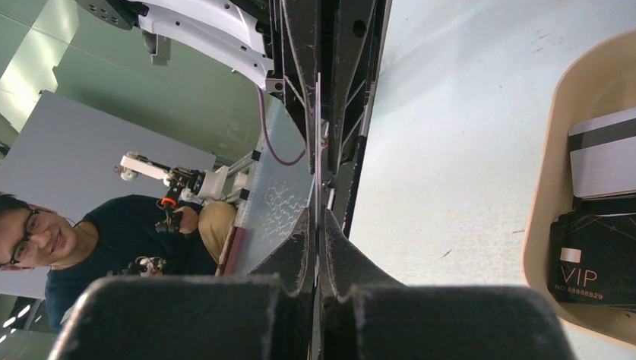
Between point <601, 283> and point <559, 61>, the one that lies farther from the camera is point <559, 61>.
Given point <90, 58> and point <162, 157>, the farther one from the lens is point <162, 157>.
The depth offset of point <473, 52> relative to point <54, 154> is -142 cm.
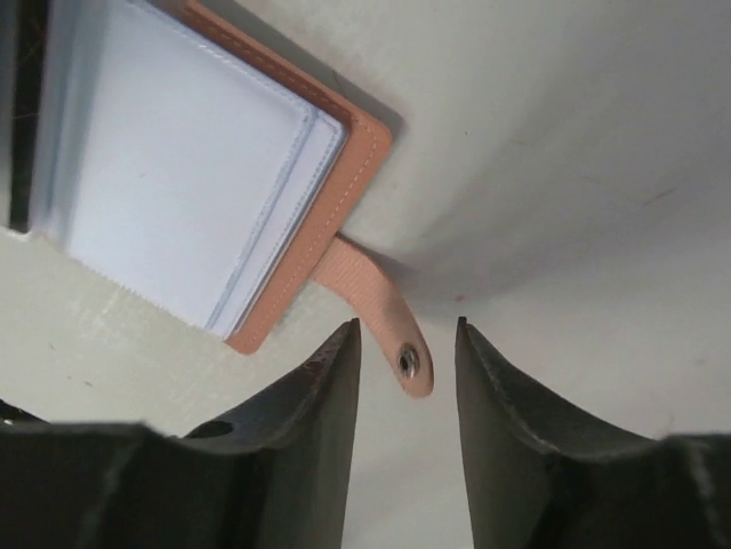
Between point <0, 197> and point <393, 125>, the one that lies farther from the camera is point <0, 197>.
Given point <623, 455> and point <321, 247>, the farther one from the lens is point <321, 247>.
